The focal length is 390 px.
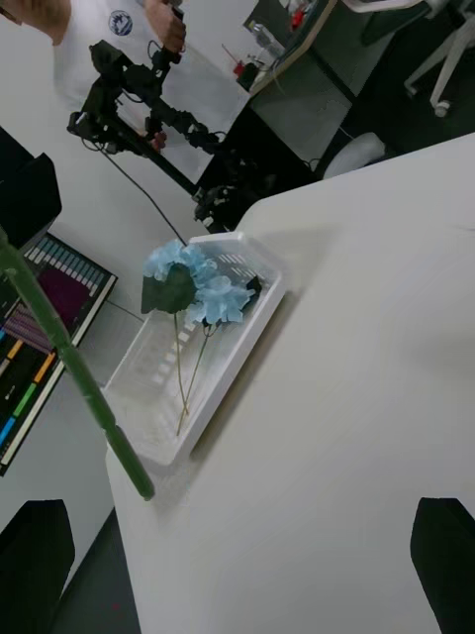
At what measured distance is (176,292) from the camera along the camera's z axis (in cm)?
63.9

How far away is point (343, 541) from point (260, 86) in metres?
2.19

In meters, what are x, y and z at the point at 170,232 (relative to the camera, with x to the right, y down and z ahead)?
(-0.368, -0.512, 2.317)

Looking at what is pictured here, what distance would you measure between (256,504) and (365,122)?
8.405ft

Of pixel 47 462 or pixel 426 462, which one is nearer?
pixel 426 462

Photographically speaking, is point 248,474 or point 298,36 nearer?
point 248,474

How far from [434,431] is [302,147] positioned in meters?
2.57

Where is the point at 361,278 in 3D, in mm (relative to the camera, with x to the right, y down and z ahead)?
(162, -49, 487)

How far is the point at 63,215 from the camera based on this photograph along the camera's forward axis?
2.08 m

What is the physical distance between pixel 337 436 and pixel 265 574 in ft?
0.49

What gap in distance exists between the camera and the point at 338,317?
19.03 inches

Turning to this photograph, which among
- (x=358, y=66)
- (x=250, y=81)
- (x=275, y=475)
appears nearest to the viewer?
(x=275, y=475)

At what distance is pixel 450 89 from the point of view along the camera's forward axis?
72.82 inches

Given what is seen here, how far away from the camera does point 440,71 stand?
1.98 m

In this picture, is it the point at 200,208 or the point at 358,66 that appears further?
the point at 358,66

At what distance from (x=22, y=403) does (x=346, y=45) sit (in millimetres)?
2895

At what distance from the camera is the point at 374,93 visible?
8.189ft

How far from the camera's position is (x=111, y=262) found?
7.242 feet

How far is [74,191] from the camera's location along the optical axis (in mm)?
2072

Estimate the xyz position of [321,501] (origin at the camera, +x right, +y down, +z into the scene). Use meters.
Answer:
(0.083, 0.173, 0.364)

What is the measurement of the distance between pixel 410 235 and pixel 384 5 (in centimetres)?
164.4

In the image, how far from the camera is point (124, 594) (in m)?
1.93

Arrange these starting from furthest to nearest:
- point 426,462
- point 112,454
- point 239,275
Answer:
point 112,454
point 239,275
point 426,462
